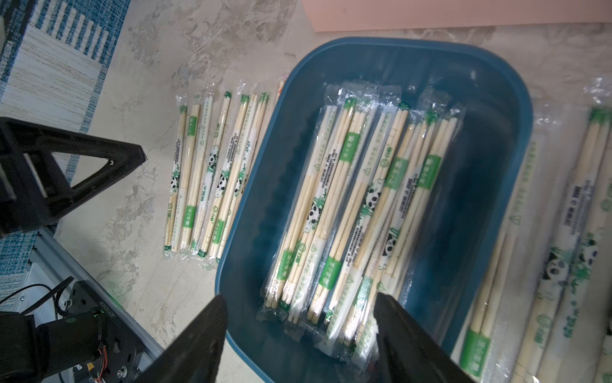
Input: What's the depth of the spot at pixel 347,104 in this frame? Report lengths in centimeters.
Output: 21.1 centimeters
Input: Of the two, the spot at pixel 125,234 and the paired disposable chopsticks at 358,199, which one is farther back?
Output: The spot at pixel 125,234
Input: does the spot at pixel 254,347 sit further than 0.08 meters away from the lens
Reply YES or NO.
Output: YES
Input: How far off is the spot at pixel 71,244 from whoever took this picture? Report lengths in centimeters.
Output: 41.3 centimeters
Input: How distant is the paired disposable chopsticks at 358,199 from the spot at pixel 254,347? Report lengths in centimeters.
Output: 14.5 centimeters
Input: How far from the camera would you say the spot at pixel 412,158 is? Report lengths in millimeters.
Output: 185 millimeters
